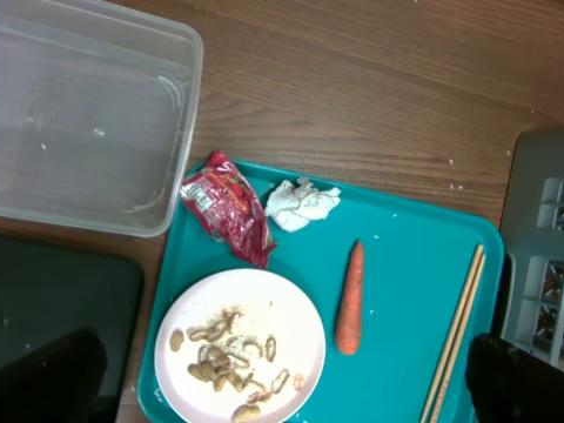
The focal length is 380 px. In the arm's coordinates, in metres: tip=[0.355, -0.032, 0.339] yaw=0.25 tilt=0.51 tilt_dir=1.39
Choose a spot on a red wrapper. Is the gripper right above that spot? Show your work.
Red wrapper: pixel (219, 197)
Spot straight below the gripper: (216, 243)
Error right in the picture ≈ 0.000 m
Error up in the picture ≈ 0.050 m
Picture right, in the arm's axes = (cos(yaw), sin(yaw)) = (cos(0.25), sin(0.25)) = (0.969, 0.247)
Picture up, in the arm's axes = (-sin(yaw), cos(yaw)) = (-0.247, 0.969)
Move = error right · picture right + error up · picture up = 0.000 · (0.969, 0.247) + 0.050 · (-0.247, 0.969) = (-0.012, 0.048) m
New position = tip + move = (0.355, -0.032) + (-0.012, 0.048) = (0.343, 0.016) m
Distance to move = √((-0.012)² + 0.048²) = 0.049 m
Lined up (within 0.02 m)? 0.049 ≥ 0.02, so no
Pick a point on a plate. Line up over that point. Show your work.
Plate: pixel (250, 291)
Spot straight below the gripper: (216, 243)
Error right in the picture ≈ 0.037 m
Error up in the picture ≈ -0.054 m
Picture right, in the arm's axes = (cos(yaw), sin(yaw)) = (cos(0.25), sin(0.25)) = (0.969, 0.247)
Picture up, in the arm's axes = (-sin(yaw), cos(yaw)) = (-0.247, 0.969)
Move = error right · picture right + error up · picture up = 0.037 · (0.969, 0.247) + (-0.054) · (-0.247, 0.969) = (0.049, -0.043) m
New position = tip + move = (0.355, -0.032) + (0.049, -0.043) = (0.404, -0.075) m
Distance to move = √(0.049² + (-0.043)²) = 0.065 m
Lined up before the move (within 0.02 m)? 0.065 ≥ 0.02, so no
